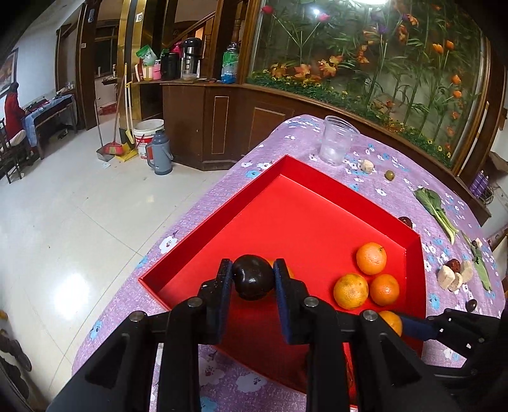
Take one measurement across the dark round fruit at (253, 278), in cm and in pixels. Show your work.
True span ≈ 2.9 cm
Edges: (248, 254), (258, 299)
Span in pixels = sqrt((258 - 248)^2 + (299 - 254)^2) = 46 px
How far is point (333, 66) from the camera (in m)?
0.903
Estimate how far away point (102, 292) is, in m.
0.742
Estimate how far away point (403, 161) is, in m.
0.517
